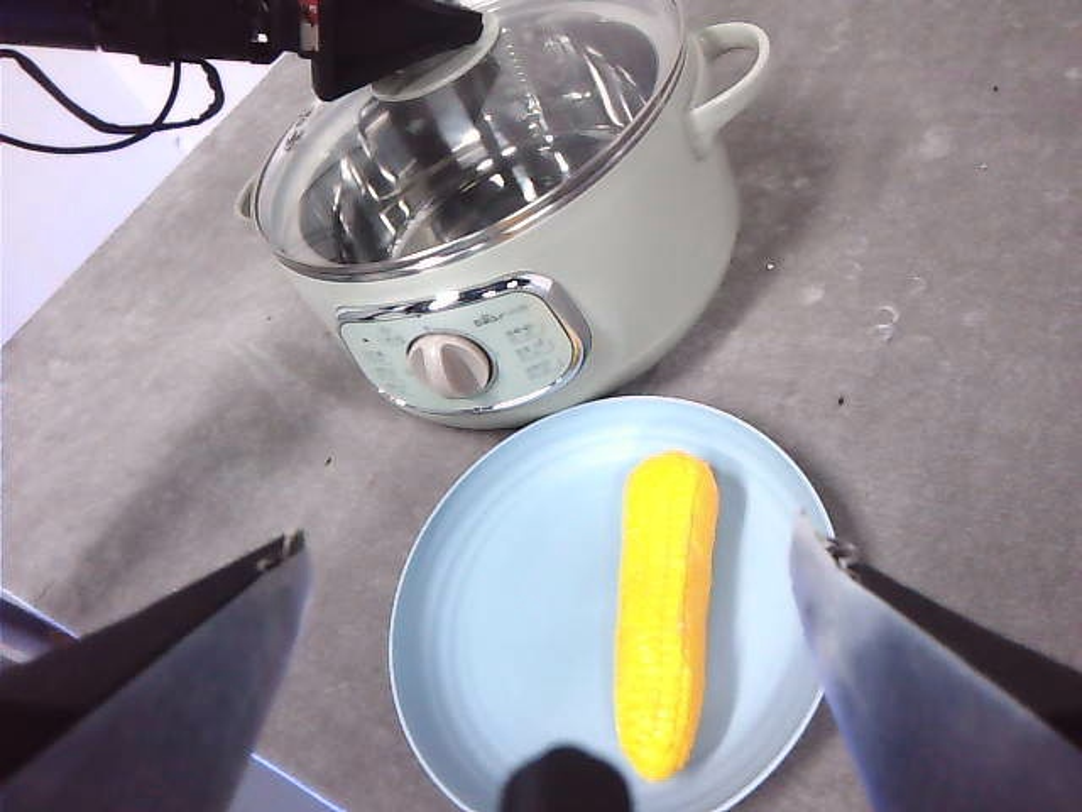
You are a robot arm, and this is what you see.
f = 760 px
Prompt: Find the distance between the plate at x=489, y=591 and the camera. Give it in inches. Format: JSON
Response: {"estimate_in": 14.5}

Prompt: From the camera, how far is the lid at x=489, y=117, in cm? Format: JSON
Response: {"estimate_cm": 49.0}

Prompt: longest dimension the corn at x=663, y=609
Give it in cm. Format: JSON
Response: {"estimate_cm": 13.1}

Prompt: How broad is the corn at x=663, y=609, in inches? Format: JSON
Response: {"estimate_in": 1.4}

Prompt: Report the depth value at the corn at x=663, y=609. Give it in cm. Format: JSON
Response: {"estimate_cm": 29.6}

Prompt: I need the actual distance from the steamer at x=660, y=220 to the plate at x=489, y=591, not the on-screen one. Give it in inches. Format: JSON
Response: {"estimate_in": 7.6}

